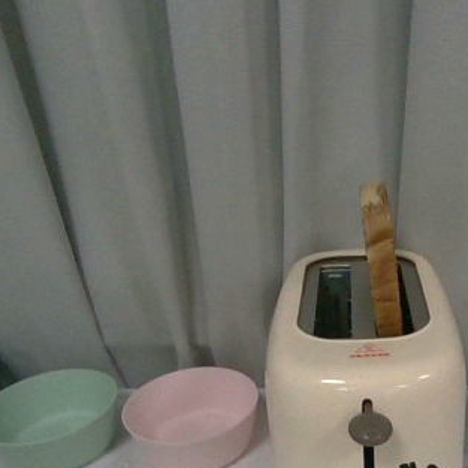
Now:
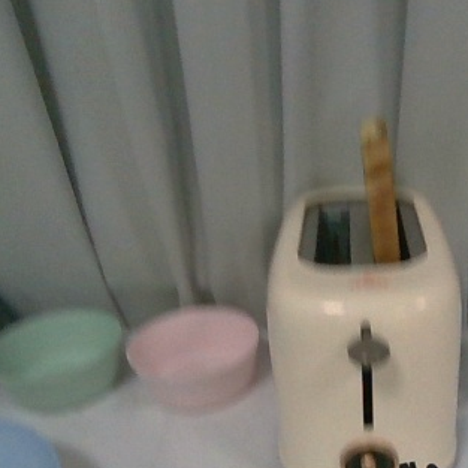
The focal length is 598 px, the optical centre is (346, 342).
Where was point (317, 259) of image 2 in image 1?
[317, 326]
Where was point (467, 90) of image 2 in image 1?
out of view
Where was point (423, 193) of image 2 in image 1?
[426, 255]
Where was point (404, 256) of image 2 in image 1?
[406, 325]
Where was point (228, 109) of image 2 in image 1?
[228, 172]
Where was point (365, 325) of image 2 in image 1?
[366, 399]
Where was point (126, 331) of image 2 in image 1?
[122, 391]
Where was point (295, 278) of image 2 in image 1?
[295, 349]
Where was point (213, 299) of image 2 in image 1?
[211, 358]
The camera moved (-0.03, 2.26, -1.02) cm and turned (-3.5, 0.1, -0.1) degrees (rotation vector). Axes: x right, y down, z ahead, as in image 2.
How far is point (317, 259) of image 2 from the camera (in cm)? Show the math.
In image 1: (317, 326)
Lens distortion: small
Corrected for the turn = (317, 326) rotated by (3.5, -0.1, 0.1) degrees = (316, 289)
Disparity in y = 289 − 259 = 30 px
Pixels from centre = 289 − 342 = -53 px
Depth = (focal length × move down − pixels from centre × move ahead) / disparity = (598 × 2.26 − (-53) × (-1.02)) / 30 = (1351.48 − 54.06) / 30 = 1297.42 / 30 = 43.2 cm
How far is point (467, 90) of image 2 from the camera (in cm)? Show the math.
In image 1: out of view, so can't triangulate
Depth ≈ 46.9 cm
